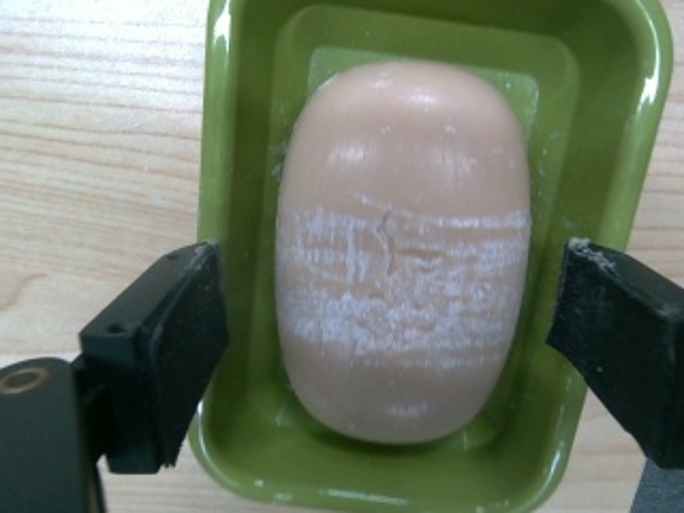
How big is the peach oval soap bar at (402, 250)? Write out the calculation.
Actual size ≈ 7.7 cm
Endpoints: (402, 60), (402, 443)
Size in pixels = 443 - 60 = 383 px
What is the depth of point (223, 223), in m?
0.10
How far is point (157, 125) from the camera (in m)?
0.13
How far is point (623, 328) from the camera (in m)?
0.07
